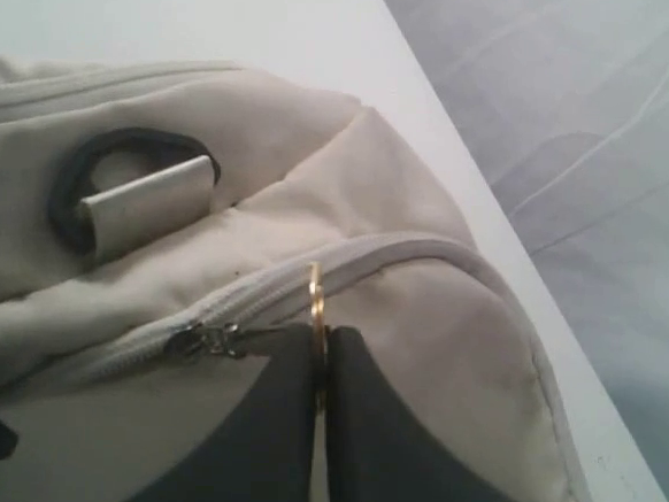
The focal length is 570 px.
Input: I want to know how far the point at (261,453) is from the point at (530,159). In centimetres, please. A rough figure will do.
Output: The actual distance between the point at (261,453) and the point at (530,159) is close to 55cm.
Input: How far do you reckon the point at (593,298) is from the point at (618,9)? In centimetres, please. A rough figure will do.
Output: Between the point at (593,298) and the point at (618,9), the distance is 26cm.
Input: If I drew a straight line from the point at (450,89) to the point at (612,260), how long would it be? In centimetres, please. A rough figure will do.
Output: The point at (612,260) lies at a distance from the point at (450,89) of about 25cm.
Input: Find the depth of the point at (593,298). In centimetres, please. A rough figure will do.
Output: Relative to the camera, the point at (593,298) sits at a depth of 55cm.
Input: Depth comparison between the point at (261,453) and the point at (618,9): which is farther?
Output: Of the point at (261,453) and the point at (618,9), the camera is farther from the point at (618,9).
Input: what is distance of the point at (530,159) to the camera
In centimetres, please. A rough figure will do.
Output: From the look of it, the point at (530,159) is 57cm from the camera.
